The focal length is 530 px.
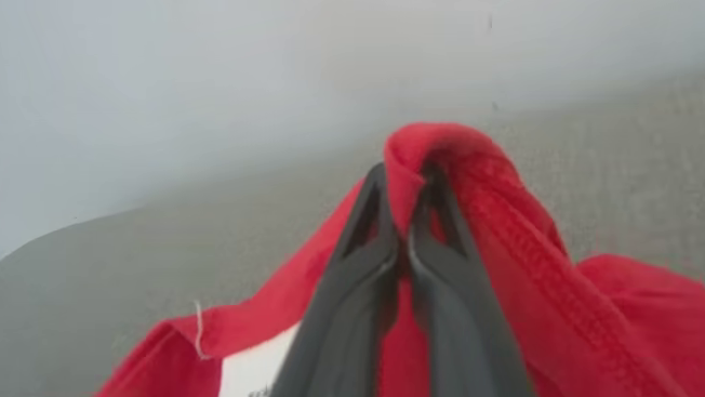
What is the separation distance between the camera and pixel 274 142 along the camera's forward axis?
58.5 centimetres

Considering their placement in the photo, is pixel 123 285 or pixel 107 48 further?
pixel 107 48

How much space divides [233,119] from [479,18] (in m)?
0.283

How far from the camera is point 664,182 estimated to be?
0.752ft

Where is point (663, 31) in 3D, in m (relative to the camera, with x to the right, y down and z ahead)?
(0.254, -0.134, 0.391)

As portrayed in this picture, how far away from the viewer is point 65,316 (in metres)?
0.350

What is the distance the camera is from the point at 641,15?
38.5 centimetres

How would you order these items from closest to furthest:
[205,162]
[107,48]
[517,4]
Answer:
[517,4] → [107,48] → [205,162]

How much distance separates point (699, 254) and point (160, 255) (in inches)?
11.68

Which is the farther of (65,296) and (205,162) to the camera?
(205,162)

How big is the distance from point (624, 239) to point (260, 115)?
41.2cm

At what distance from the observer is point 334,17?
449mm

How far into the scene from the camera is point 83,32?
1.709 ft

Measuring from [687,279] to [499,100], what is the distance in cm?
30.6

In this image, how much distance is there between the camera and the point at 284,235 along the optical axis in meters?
0.317

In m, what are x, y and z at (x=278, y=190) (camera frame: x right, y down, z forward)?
(-0.046, -0.005, 0.349)

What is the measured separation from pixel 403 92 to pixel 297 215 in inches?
8.68

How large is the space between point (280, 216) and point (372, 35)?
0.679 feet

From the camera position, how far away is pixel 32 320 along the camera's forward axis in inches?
14.28

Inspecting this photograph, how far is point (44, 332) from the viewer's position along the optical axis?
1.141 feet

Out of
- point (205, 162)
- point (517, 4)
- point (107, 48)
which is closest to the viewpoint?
point (517, 4)

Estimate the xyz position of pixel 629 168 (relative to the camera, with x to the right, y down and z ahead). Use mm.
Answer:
(134, -13, 243)

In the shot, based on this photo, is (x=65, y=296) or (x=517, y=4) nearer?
(x=65, y=296)
